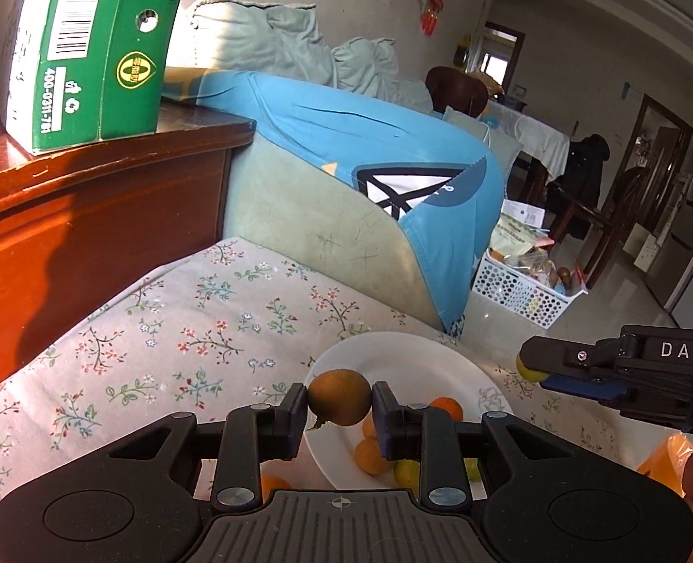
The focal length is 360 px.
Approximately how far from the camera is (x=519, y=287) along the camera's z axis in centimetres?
116.5

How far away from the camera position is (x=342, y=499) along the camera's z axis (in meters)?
0.06

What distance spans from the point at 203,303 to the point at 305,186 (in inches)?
6.85

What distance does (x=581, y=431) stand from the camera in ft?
1.07

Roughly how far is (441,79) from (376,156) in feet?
5.84

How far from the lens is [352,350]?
0.33 metres

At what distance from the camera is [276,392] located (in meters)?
0.29

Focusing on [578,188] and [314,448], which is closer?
[314,448]

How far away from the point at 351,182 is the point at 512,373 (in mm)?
280

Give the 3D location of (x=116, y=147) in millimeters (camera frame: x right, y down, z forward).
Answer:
(-184, -111, 236)

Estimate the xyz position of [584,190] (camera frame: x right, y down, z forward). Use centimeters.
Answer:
(157.2, -62.6, 197.8)

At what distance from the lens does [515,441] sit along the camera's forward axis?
0.271ft

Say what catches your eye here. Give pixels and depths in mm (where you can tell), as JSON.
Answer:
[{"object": "small brown round fruit", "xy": [339, 397], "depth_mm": 141}, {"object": "green carton", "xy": [81, 56], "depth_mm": 163}, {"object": "floral cloth", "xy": [187, 337], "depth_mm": 309}, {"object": "blue-covered cushion", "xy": [366, 162], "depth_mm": 367}, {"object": "yellow-green fruit", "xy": [526, 372]}, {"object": "white plate", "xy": [409, 357], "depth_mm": 352}]

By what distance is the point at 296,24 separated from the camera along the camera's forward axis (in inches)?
29.12

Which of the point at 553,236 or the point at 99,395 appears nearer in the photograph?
the point at 99,395

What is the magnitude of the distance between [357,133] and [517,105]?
7.502 ft

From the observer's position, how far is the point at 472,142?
332mm

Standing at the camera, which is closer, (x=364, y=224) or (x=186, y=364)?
(x=186, y=364)
